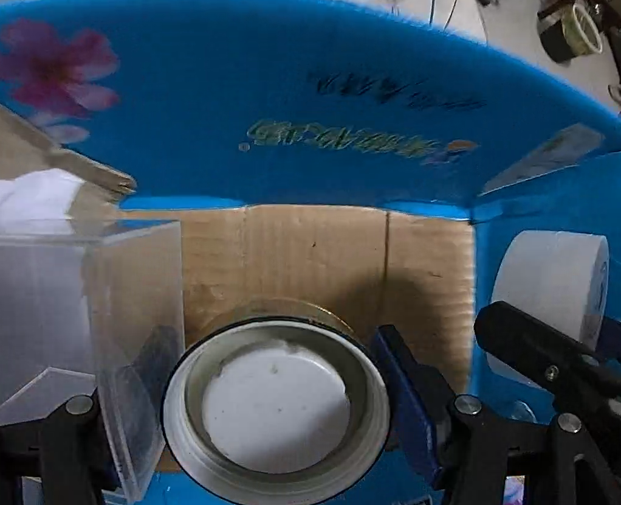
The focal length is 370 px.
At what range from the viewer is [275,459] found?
0.090 m

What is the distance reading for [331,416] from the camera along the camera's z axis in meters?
0.093

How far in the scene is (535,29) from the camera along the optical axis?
132.5 centimetres

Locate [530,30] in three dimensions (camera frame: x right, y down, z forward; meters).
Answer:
(1.085, -1.015, 1.308)

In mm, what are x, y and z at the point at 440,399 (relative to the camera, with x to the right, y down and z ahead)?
(33, 37, 85)

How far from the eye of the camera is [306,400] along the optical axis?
0.092 metres

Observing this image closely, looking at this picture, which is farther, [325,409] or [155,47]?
[325,409]

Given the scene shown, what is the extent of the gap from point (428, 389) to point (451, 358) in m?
0.140

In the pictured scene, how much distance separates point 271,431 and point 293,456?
1.0cm

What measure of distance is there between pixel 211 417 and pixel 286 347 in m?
0.027

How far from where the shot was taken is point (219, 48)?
0.069m

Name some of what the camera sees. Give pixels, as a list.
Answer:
- white jar (554,288)
- blue cardboard box (268,75)
- clear plastic container (25,324)
- brown box floor (317,257)

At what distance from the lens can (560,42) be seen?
1223mm

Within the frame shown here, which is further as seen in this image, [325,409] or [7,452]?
[325,409]

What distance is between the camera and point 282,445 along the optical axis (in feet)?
0.297

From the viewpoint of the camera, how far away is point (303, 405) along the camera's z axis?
9.1 centimetres

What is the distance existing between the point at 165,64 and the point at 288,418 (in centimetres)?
9.2
